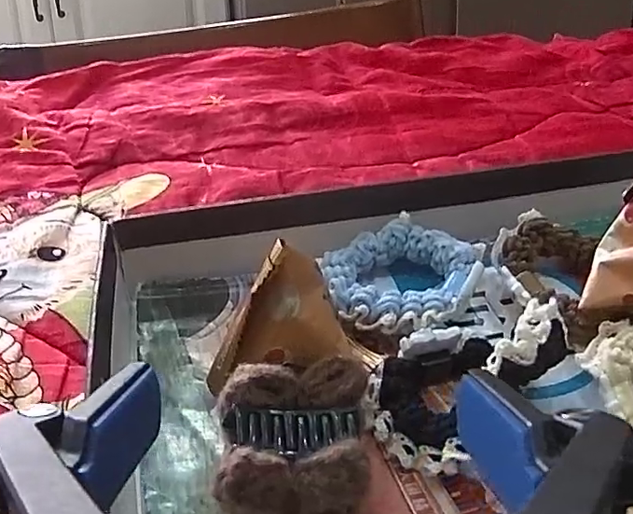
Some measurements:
Find the depth of the spot at pixel (x=418, y=215). Answer in metres. 0.301 m
How far apart are the spot at pixel (x=490, y=274) and the spot at pixel (x=418, y=215) in real space, point to point? Answer in metres. 0.053 m
Guess how far the spot at pixel (x=144, y=407) is from the lens. Answer in metres. 0.130 m
what is distance of the spot at pixel (x=284, y=358) to the camera
Answer in metres. 0.226 m
